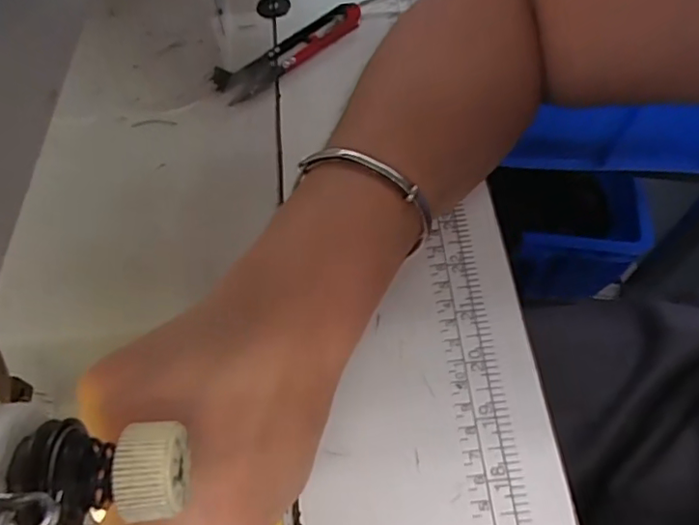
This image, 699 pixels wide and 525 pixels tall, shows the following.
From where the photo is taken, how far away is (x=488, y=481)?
242mm

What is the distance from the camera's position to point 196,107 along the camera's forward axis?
1.114ft

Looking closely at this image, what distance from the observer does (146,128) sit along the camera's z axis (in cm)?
33.7

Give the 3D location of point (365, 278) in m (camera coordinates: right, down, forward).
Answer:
(0.006, 0.006, 0.227)

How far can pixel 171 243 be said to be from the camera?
0.994ft

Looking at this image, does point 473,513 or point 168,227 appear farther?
point 168,227

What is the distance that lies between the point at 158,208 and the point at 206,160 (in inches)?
1.55

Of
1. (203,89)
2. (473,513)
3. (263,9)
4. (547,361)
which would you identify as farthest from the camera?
(547,361)

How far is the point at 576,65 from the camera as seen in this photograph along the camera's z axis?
28.5 cm

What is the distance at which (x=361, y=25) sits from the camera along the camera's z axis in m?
0.37

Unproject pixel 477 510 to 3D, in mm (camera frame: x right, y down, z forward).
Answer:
(52, 100, 237)

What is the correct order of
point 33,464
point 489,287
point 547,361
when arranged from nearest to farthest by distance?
1. point 33,464
2. point 489,287
3. point 547,361

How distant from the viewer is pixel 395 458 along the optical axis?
24.8 centimetres

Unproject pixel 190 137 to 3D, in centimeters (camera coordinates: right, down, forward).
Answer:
(-9.2, -7.2, 33.1)

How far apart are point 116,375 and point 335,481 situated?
10.7 cm

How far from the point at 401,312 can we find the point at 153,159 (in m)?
0.17

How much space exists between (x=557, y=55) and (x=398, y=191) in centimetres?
12.1

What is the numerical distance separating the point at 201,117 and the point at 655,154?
49.3 centimetres

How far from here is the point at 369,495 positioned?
240 millimetres

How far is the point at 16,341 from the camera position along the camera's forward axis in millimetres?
264

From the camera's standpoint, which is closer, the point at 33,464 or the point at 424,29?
the point at 33,464

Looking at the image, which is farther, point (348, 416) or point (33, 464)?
point (348, 416)

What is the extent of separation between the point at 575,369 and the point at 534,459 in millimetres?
203
